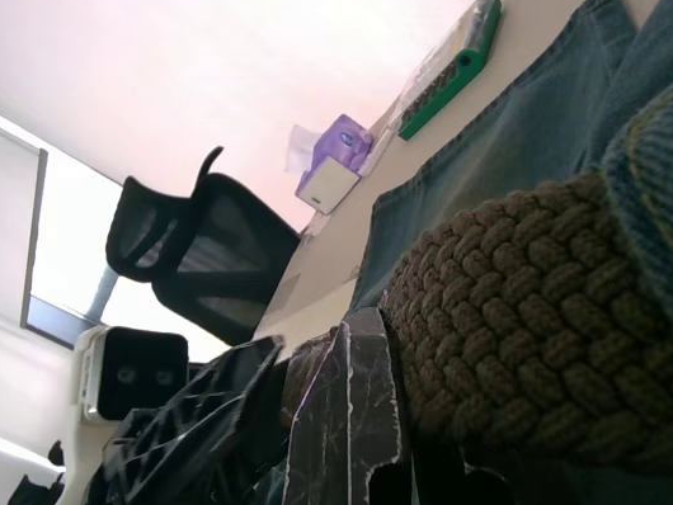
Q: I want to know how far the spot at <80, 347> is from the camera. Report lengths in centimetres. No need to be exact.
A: Roughly 22 cm.
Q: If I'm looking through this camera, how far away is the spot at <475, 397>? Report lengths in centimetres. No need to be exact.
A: Roughly 6 cm.
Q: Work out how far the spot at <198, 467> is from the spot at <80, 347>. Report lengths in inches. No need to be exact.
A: Roughly 5 in.
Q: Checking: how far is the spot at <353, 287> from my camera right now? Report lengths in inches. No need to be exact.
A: Roughly 19 in.
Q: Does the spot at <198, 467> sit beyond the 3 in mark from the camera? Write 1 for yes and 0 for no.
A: 1
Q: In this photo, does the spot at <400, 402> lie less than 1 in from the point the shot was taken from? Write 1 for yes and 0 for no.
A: 0
